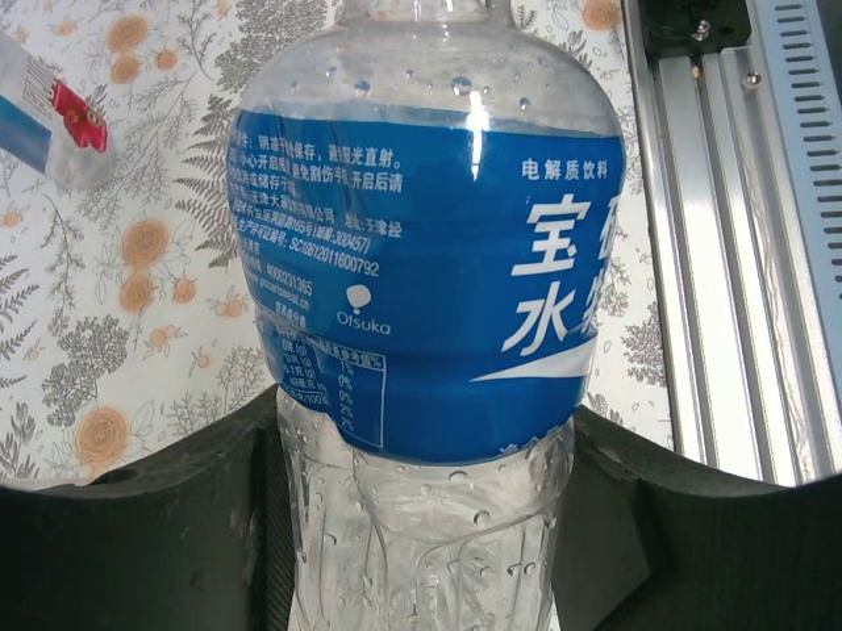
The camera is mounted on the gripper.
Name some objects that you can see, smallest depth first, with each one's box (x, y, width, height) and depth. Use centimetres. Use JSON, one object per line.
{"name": "metal rail", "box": [625, 0, 217, 485], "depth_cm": 34.8}
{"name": "light blue plastic strip", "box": [755, 0, 87, 393], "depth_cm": 35.2}

